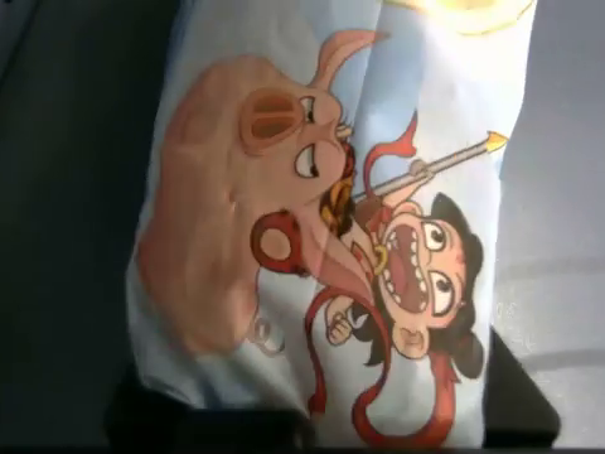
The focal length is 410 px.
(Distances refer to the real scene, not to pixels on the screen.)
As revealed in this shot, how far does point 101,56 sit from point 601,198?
0.210 m

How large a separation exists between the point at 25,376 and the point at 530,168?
0.207 metres

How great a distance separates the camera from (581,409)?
14.6cm

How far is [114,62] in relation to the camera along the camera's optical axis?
17.9 centimetres

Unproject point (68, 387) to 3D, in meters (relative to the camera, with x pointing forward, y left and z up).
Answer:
(0.151, 0.089, -0.061)

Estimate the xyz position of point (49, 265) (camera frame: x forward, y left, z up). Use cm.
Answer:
(15.8, 10.1, -1.5)

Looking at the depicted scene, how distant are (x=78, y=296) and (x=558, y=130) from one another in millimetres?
198

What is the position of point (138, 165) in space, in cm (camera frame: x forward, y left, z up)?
(17.2, 7.0, 2.6)

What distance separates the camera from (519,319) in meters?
0.152

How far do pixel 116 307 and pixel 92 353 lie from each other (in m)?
0.020

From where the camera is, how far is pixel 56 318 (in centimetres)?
15.5

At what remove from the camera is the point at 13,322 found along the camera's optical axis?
15.2cm

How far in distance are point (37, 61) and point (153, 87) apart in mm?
50

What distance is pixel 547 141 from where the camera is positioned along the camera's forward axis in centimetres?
16.6

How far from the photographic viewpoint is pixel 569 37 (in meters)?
0.177

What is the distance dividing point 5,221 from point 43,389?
0.068 meters

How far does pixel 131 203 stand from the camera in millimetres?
168

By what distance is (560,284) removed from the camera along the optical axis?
154 mm
